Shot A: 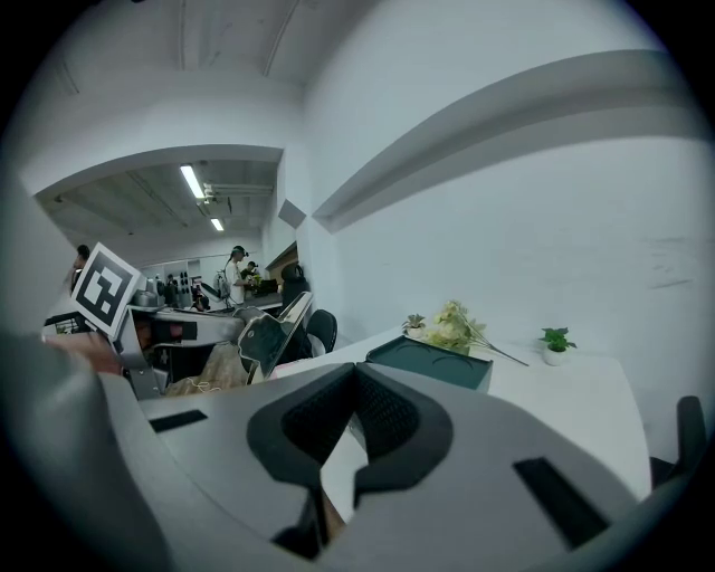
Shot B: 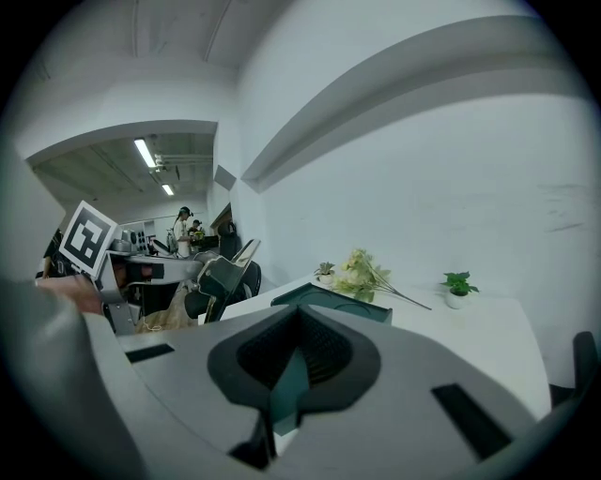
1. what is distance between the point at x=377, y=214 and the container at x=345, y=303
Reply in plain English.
The direct distance between the point at x=377, y=214 and the container at x=345, y=303 works out to 0.337 m.
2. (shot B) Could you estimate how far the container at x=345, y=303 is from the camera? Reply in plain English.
The camera sees the container at x=345, y=303 at a depth of 0.299 m.
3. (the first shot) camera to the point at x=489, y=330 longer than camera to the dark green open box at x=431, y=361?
yes
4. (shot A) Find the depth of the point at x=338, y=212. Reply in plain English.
The point at x=338, y=212 lies at roughly 1.174 m from the camera.
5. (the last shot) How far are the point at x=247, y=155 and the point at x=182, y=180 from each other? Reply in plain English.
Between the point at x=247, y=155 and the point at x=182, y=180, the distance is 4.411 m.
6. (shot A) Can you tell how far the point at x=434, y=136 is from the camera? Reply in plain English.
The camera depth at the point at x=434, y=136 is 0.449 m.
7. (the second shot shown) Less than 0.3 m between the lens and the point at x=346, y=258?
no
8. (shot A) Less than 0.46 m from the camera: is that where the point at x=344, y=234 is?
no
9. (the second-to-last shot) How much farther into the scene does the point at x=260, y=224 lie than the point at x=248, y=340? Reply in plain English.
How much farther the point at x=260, y=224 is than the point at x=248, y=340 from the camera: 4.241 m.
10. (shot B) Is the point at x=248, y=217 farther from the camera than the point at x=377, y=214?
yes
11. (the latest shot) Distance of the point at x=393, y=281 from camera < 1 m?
yes
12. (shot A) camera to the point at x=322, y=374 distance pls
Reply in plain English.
The camera depth at the point at x=322, y=374 is 0.093 m.
